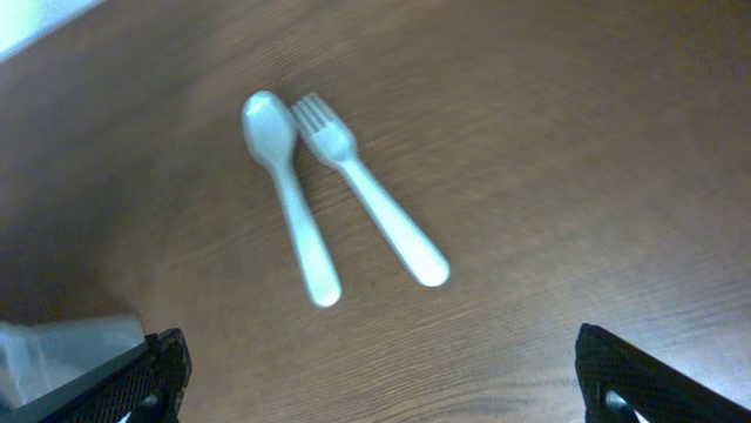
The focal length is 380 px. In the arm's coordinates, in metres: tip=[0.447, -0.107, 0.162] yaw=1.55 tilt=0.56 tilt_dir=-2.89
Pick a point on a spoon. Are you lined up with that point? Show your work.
Spoon: at (266, 118)
Where the gripper would land: (414, 288)
Gap right in the picture ≈ -0.107 m
Gap up in the picture ≈ 0.122 m
Picture right, in the arm's axes = (cos(yaw), sin(yaw)) = (cos(1.55), sin(1.55)) = (0.021, 1.000)
Picture up, in the arm's axes = (-sin(yaw), cos(yaw)) = (-1.000, 0.021)
Move = gap right · picture right + gap up · picture up = -0.107 · (0.021, 1.000) + 0.122 · (-1.000, 0.021) = (-0.124, -0.104) m
New position = tip + move = (0.447, -0.107) + (-0.124, -0.104) = (0.323, -0.211) m
Distance to move = √((-0.124)² + (-0.104)²) = 0.162 m
Lined up (within 0.02 m)? 0.162 ≥ 0.02, so no
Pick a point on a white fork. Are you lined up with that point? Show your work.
White fork: at (326, 134)
Where the gripper would land: (414, 288)
Gap right in the picture ≈ -0.062 m
Gap up in the picture ≈ 0.108 m
Picture right, in the arm's axes = (cos(yaw), sin(yaw)) = (cos(1.55), sin(1.55)) = (0.021, 1.000)
Picture up, in the arm's axes = (-sin(yaw), cos(yaw)) = (-1.000, 0.021)
Move = gap right · picture right + gap up · picture up = -0.062 · (0.021, 1.000) + 0.108 · (-1.000, 0.021) = (-0.109, -0.060) m
New position = tip + move = (0.447, -0.107) + (-0.109, -0.060) = (0.338, -0.167) m
Distance to move = √((-0.109)² + (-0.060)²) = 0.124 m
Lined up (within 0.02 m)? 0.124 ≥ 0.02, so no
